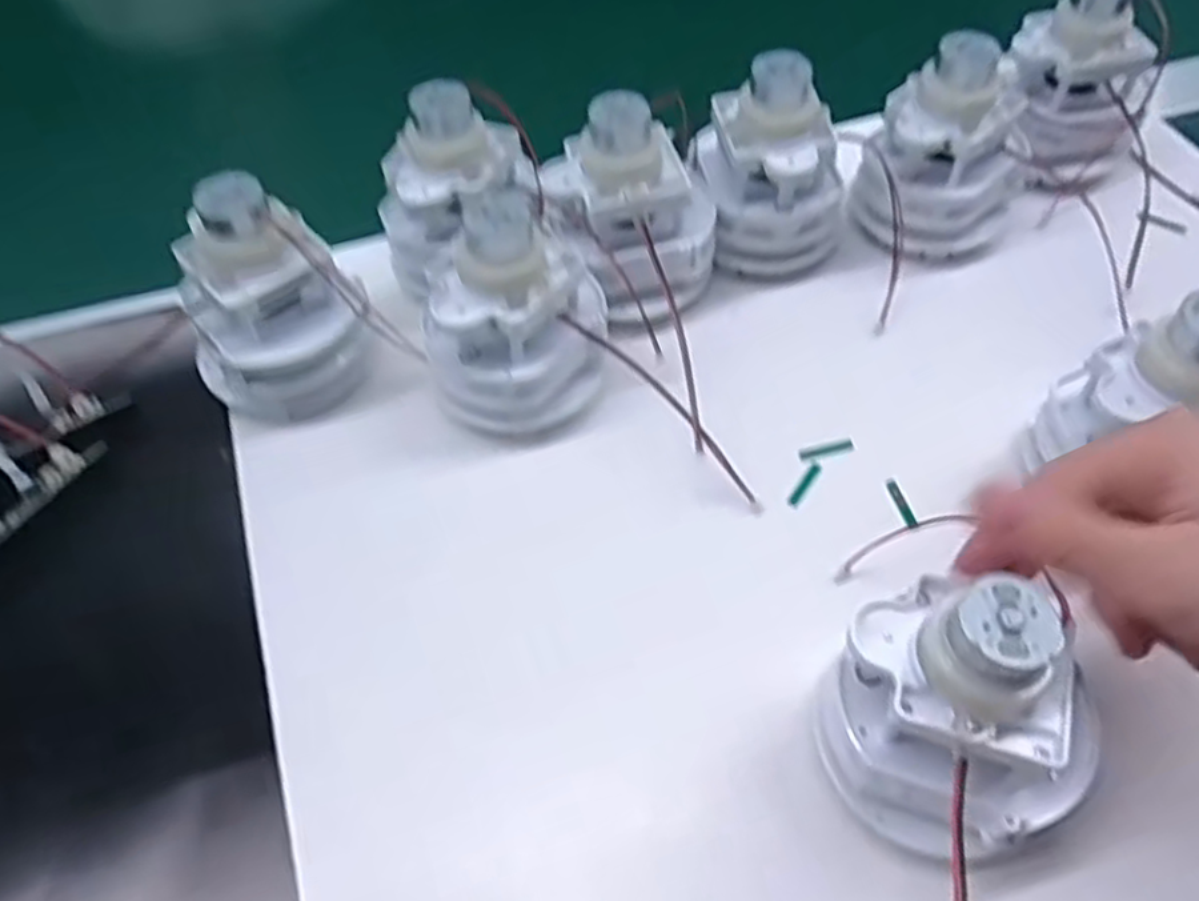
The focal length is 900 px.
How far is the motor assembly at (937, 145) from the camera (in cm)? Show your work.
Opposite edges: (945, 35), (945, 261)
True size ≈ 9.7 cm
Size in pixels = 261 − 35 = 226 px
Distance from the camera = focal length × true size / size in pixels = 900 × 9.7 / 226 = 38.6 cm
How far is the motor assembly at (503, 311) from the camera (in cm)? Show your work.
Opposite edges: (511, 186), (511, 437)
True size ≈ 9.4 cm
Size in pixels = 437 − 186 = 251 px
Distance from the camera = focal length × true size / size in pixels = 900 × 9.4 / 251 = 33.7 cm
